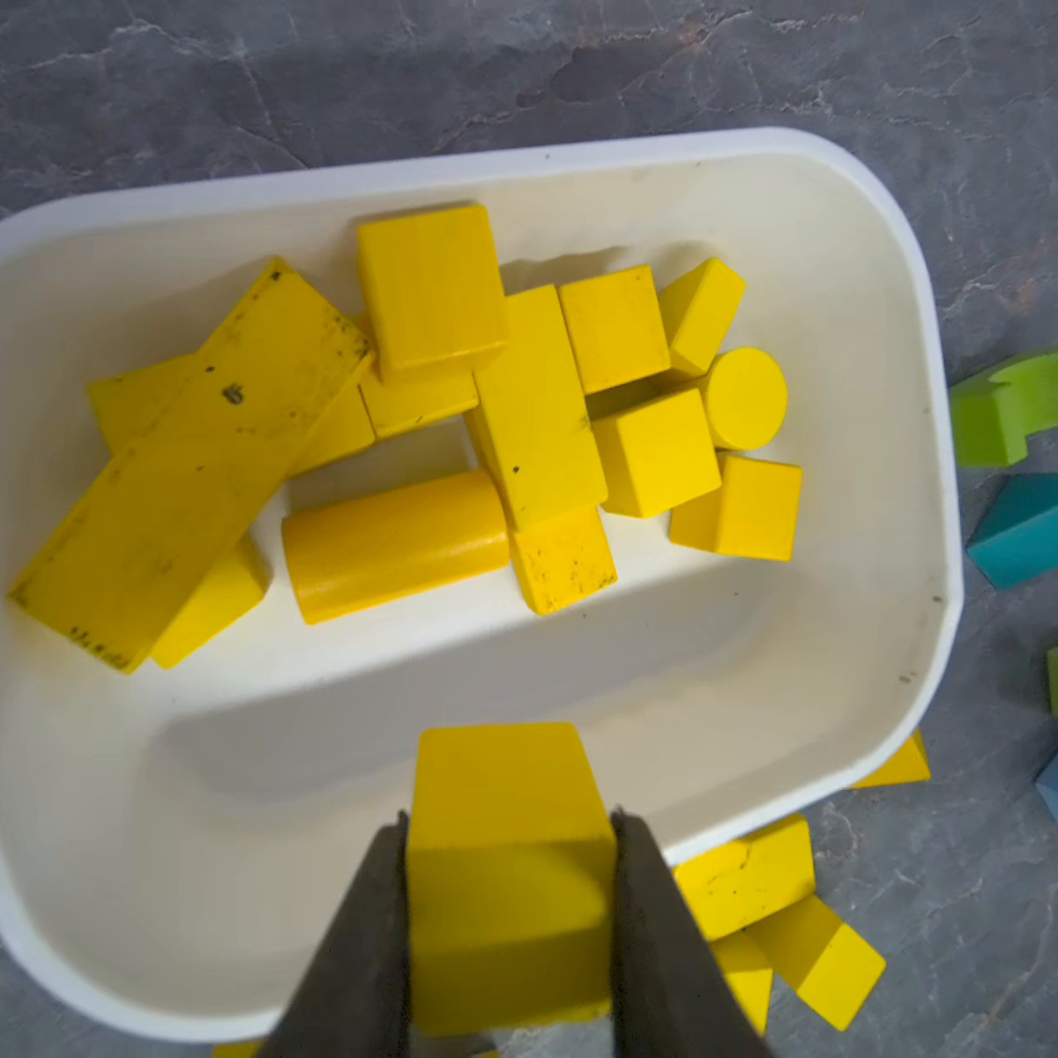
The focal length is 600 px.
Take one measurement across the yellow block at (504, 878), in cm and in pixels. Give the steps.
Actual span ~ 2.8 cm
Opposite edges: (407, 881), (614, 875)
Apparent span = sqrt((614 - 407)**2 + (881 - 875)**2) = 207 px
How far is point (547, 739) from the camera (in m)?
0.099
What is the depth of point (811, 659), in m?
0.204
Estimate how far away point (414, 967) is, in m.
0.079
